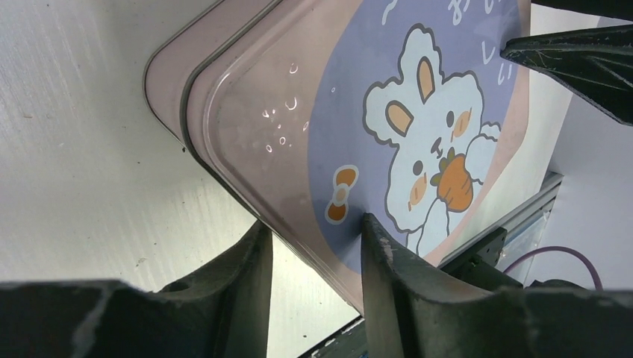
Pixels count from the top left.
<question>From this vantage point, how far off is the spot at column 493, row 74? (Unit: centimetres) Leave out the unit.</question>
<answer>18.0</answer>
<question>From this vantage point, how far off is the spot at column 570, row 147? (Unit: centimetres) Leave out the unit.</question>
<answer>54.1</answer>
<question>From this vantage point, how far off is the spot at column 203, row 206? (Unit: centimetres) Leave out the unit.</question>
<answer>16.6</answer>
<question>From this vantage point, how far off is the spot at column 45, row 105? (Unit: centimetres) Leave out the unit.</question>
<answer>11.4</answer>
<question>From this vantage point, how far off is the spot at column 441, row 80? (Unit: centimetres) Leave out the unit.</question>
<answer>15.1</answer>
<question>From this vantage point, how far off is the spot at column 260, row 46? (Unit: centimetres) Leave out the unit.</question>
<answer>8.5</answer>
